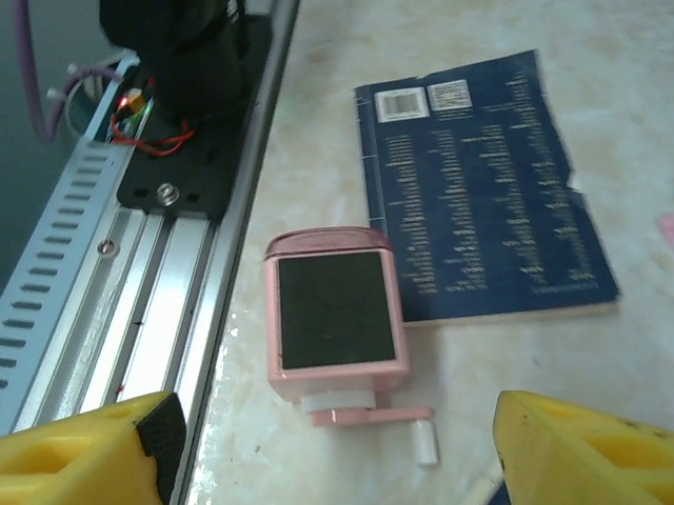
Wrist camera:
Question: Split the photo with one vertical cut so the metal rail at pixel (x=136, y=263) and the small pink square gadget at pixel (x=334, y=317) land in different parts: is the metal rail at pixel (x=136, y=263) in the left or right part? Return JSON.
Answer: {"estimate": "left"}

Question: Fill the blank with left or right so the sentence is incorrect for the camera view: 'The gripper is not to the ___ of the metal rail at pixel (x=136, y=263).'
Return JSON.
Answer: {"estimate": "right"}

